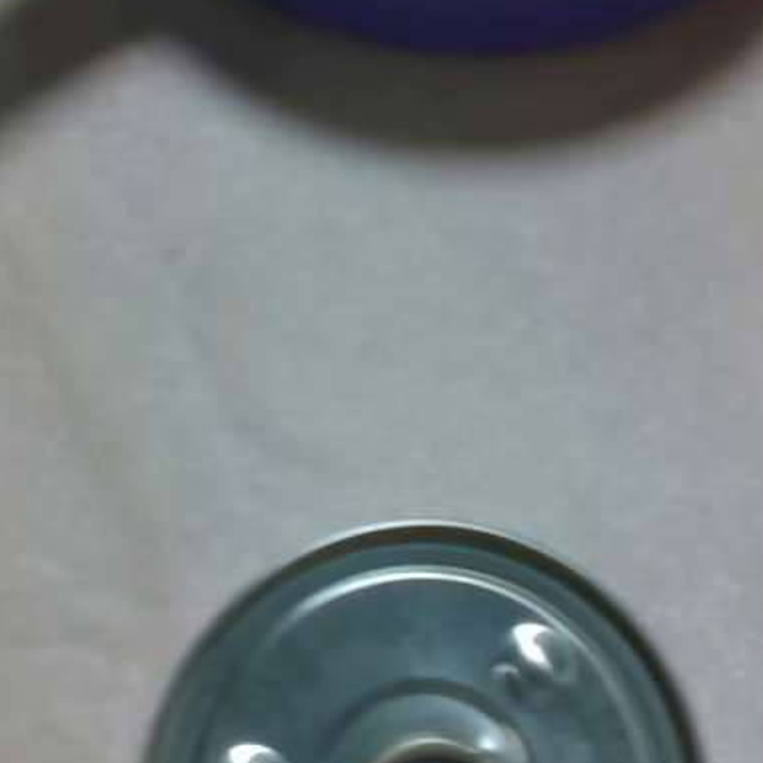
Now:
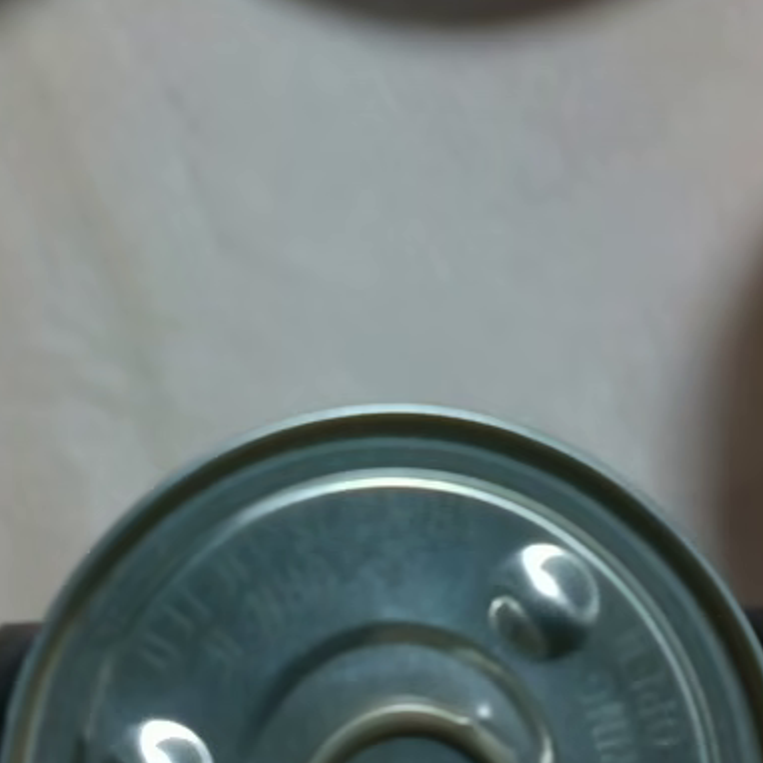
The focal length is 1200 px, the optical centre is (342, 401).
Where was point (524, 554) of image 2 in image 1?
moved
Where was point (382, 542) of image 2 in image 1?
moved
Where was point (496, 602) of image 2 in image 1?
moved
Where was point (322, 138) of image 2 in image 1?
[350, 288]
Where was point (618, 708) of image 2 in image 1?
moved
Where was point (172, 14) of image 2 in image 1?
[163, 156]
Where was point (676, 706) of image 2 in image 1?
moved
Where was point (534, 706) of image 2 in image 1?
moved
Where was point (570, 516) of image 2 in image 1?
moved
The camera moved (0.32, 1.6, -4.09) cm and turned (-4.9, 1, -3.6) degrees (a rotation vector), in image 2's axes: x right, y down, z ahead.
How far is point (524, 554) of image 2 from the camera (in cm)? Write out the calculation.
Same point in image 1: it moved, so can't triangulate
Depth by eye ≈ 9.7 cm
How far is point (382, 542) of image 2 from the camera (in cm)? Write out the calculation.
Same point in image 1: it moved, so can't triangulate
Depth by eye ≈ 9.6 cm
